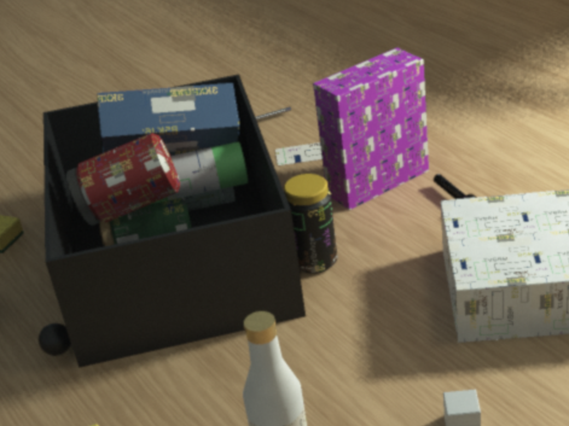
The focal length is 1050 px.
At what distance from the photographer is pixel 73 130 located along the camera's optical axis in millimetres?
1604

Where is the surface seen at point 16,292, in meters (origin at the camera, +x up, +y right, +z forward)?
(-0.114, -0.382, 1.501)

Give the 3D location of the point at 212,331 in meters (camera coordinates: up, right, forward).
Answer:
(-0.154, -0.094, 1.357)

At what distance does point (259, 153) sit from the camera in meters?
1.490

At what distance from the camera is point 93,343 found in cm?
133.0

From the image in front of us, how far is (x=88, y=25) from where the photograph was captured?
2289mm

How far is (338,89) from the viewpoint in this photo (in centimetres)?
148.0

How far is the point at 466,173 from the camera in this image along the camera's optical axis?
161.6 centimetres

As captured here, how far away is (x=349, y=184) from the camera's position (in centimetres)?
154.7

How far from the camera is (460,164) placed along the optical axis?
5.377 ft

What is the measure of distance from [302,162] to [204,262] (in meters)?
0.449

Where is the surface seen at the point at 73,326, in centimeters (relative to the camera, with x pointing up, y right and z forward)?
(-14.2, -26.3, 131.0)

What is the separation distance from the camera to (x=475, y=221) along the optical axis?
4.467 feet

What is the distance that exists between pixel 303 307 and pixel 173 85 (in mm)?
767
